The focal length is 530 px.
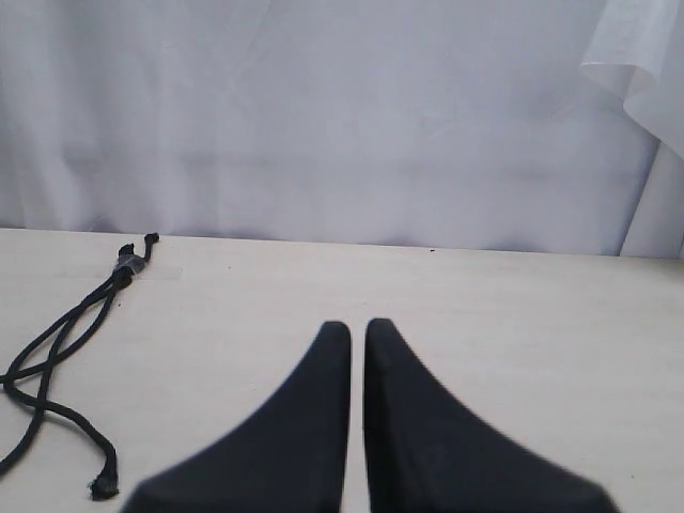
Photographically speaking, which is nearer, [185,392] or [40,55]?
[185,392]

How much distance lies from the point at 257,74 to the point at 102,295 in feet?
1.039

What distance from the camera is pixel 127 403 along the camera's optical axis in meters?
0.431

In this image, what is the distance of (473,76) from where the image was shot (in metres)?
0.648

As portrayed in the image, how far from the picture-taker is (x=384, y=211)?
2.409 feet

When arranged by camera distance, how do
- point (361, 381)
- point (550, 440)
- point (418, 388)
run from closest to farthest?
point (418, 388) < point (361, 381) < point (550, 440)

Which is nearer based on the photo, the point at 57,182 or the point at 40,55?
the point at 40,55

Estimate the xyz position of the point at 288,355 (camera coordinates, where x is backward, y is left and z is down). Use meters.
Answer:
(-0.500, 0.050, 0.114)

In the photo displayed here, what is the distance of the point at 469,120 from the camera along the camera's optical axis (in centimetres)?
67.3

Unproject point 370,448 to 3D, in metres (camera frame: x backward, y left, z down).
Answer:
(-0.104, -0.006, 0.042)

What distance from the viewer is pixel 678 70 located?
0.578 meters

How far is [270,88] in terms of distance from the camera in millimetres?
661

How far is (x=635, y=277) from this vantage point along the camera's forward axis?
0.703 meters

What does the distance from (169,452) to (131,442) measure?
0.031 meters

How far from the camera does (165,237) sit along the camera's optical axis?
737 millimetres

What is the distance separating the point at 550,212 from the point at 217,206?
1.517ft

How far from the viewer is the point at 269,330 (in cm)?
53.8

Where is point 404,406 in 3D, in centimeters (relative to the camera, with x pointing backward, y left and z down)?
(-7.9, -0.9, 2.5)

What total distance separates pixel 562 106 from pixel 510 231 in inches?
7.08

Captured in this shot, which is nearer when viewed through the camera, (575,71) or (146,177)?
(575,71)

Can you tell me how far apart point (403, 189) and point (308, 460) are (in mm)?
669

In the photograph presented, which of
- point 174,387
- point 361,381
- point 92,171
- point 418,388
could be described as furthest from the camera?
point 92,171

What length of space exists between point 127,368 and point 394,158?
16.13 inches
